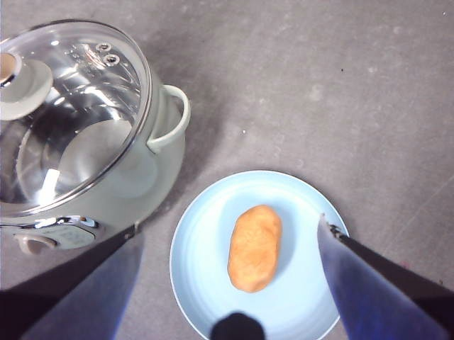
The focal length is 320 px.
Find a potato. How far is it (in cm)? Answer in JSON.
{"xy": [257, 231], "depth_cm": 32.3}
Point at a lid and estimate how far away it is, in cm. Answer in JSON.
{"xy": [76, 81], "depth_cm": 41.3}
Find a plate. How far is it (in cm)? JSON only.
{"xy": [295, 307], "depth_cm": 6.1}
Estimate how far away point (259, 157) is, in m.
0.426
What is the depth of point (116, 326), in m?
0.052
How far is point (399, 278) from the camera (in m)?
0.073
